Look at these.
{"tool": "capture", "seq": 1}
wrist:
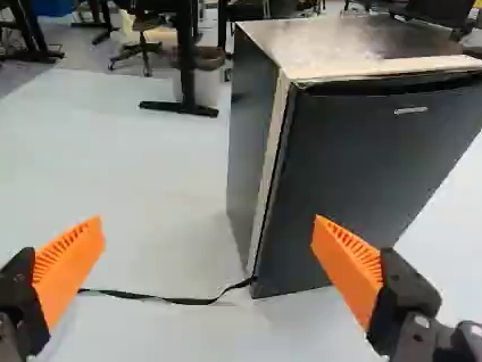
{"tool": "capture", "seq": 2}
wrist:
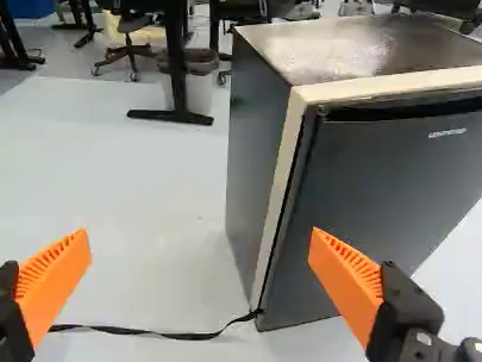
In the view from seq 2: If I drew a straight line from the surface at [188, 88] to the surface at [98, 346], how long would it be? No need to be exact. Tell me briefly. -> About 1.3 m apart.
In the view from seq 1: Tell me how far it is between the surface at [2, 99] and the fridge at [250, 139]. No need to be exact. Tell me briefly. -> Approximately 2.2 m.
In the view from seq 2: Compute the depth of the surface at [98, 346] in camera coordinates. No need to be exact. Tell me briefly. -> That's 0.8 m.
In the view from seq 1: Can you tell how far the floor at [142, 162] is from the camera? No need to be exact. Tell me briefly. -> I'd say 1.4 m.
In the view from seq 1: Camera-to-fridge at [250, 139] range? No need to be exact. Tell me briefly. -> Roughly 0.7 m.
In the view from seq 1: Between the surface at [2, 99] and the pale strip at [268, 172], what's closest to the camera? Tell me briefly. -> The closer one is the pale strip at [268, 172].
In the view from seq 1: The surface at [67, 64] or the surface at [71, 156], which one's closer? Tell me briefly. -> The surface at [71, 156] is the nearer one.
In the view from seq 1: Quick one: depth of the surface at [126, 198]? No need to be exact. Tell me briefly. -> About 1.2 m.
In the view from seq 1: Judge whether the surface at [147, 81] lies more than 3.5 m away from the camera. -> No.
